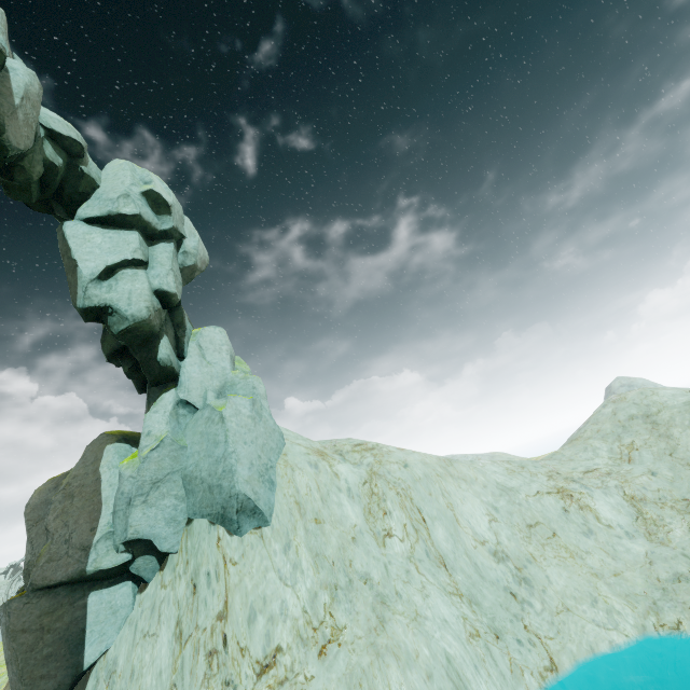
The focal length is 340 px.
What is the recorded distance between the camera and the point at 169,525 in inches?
619

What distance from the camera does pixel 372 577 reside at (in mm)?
13875

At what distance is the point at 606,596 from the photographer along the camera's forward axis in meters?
13.0

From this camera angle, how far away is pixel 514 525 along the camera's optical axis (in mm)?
16062

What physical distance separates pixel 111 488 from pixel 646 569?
22940 millimetres

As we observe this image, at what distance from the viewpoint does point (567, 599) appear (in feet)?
43.6

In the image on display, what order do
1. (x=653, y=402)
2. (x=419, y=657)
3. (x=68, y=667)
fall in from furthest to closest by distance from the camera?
1. (x=653, y=402)
2. (x=68, y=667)
3. (x=419, y=657)

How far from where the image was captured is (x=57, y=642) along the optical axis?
14.2 metres

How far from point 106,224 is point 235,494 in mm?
14322

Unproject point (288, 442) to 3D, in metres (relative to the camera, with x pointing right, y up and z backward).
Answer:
(-3.19, -5.49, -19.42)

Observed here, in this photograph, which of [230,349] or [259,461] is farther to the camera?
[230,349]

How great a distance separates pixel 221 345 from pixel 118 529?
404 inches

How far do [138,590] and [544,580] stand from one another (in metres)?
17.7

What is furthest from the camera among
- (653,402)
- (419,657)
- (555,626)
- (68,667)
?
(653,402)

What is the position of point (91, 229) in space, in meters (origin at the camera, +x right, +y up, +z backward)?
(-12.17, 5.55, -16.53)

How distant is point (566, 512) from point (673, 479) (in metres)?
5.09

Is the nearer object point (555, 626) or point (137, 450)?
point (555, 626)

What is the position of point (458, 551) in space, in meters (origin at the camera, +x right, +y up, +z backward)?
(4.96, -9.00, -15.04)

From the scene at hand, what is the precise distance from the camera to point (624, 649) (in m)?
11.7

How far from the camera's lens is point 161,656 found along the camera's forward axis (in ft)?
44.3

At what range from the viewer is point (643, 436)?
18.3 m

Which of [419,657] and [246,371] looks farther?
[246,371]

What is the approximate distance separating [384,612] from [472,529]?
5.60m
